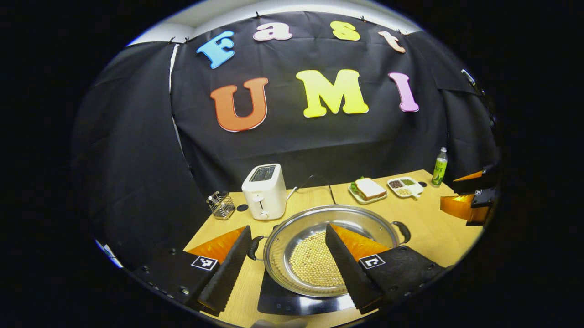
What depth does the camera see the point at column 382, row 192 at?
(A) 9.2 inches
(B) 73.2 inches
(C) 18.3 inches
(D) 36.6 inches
C

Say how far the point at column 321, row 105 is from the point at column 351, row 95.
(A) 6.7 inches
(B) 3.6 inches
A

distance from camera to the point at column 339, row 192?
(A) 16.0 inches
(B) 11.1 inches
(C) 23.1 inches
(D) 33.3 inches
C

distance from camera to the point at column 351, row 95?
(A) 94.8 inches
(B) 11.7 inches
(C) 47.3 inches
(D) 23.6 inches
D

